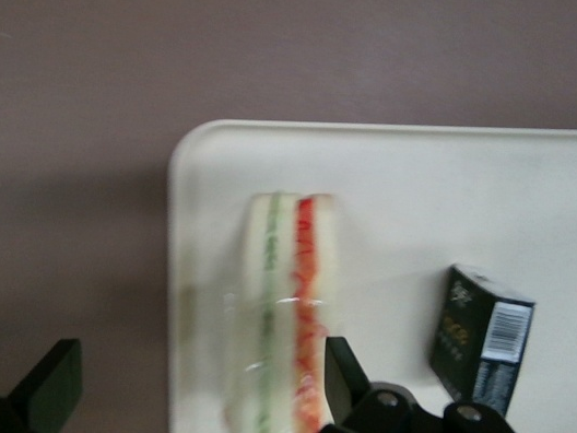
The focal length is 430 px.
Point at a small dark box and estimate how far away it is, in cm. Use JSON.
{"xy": [486, 331], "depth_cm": 22.5}
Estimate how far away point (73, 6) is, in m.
0.261
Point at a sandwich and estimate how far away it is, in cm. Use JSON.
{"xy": [287, 301], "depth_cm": 20.6}
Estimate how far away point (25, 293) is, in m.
0.277
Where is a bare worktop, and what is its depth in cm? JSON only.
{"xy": [42, 126], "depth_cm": 26.7}
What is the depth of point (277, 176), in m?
0.269
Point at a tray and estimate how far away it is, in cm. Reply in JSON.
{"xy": [402, 192], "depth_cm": 27.2}
